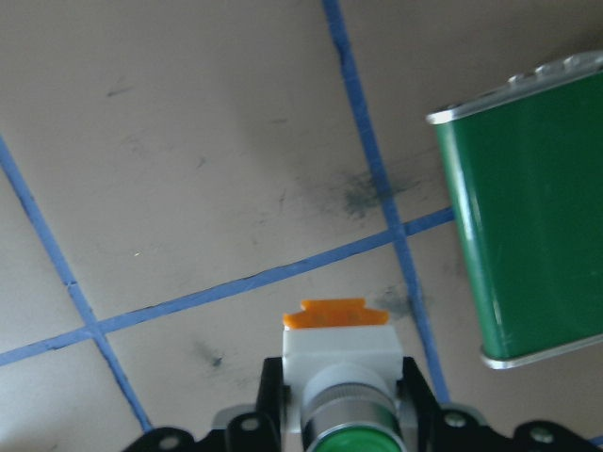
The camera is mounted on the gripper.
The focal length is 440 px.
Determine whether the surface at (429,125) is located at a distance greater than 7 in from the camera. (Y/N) Y
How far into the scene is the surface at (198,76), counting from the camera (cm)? It's roughly 28.6 cm from the lens.
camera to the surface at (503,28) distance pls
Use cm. Roughly 27.8 cm.
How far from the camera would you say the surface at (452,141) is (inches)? Around 9.1 in.
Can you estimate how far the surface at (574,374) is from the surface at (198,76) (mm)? Straight line: 369 mm.
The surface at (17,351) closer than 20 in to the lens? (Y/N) Y
